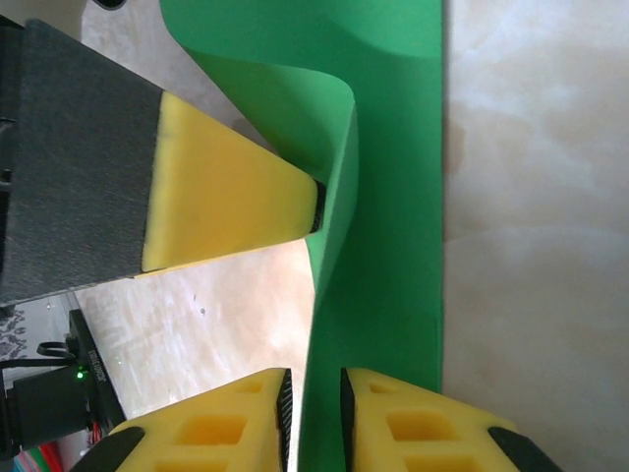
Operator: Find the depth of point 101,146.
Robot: 7.5 cm, roughly.
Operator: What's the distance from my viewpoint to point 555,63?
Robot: Somewhere near 6.8 cm.
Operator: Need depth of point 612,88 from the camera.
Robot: Estimated at 6.3 cm.
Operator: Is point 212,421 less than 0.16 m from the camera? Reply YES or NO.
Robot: YES.
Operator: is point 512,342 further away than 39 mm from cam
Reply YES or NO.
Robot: YES.
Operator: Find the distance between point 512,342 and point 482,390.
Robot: Close to 1.4 cm.
